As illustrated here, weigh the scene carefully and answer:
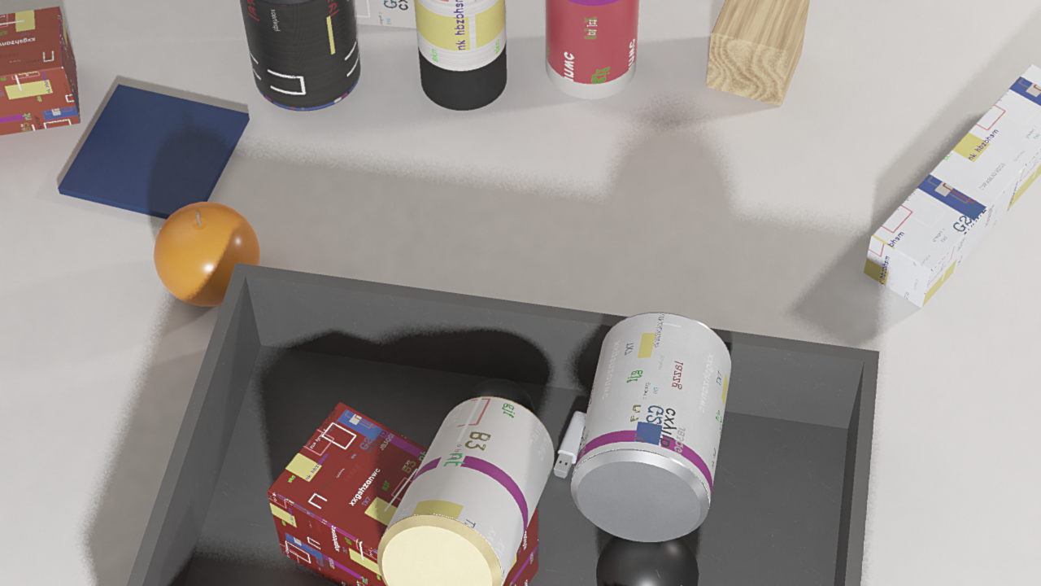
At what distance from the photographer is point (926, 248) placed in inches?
45.45

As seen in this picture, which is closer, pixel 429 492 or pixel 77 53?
pixel 429 492

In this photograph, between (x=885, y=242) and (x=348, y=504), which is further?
(x=885, y=242)

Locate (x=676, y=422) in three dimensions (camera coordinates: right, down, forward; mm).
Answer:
(82, 68, 981)

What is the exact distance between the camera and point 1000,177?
1.188m

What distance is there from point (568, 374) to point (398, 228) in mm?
169

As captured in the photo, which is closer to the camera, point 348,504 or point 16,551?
point 348,504

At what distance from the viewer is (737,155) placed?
1253 mm

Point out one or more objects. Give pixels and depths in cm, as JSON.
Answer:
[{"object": "cube", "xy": [757, 47], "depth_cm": 124.2}, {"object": "can", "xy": [469, 498], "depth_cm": 94.9}]

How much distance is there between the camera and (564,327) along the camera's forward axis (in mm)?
1089

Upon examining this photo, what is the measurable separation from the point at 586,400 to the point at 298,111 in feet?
1.011

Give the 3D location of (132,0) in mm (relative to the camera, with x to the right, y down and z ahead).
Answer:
(-279, -211, 1347)

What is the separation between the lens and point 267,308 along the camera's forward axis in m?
1.129

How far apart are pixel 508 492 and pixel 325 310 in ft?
0.682

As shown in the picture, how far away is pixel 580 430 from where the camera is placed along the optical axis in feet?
3.638

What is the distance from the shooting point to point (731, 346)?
3.524 feet

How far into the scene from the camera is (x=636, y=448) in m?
0.964

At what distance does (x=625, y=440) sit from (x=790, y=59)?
38.7cm
